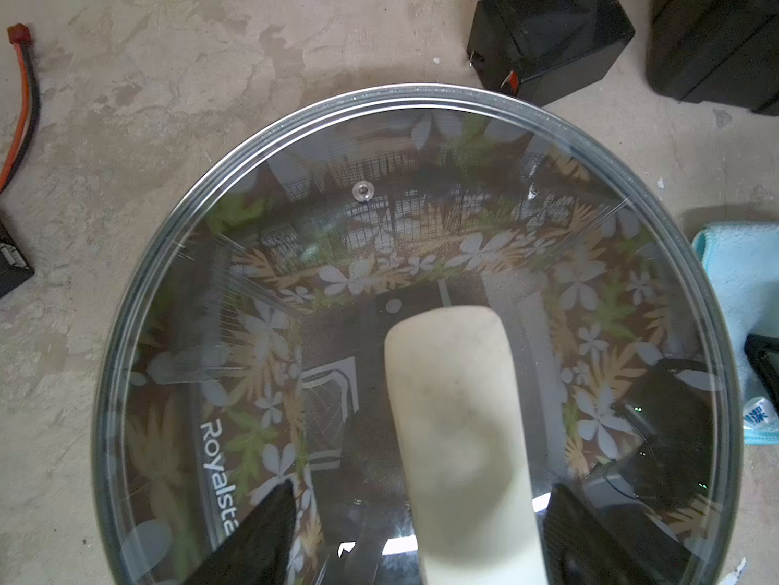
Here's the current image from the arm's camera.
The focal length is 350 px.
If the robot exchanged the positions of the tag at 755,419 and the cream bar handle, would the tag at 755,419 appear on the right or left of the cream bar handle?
Left.
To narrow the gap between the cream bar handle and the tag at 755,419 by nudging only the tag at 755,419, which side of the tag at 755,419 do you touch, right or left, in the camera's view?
Right.
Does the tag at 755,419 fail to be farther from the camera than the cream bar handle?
No.
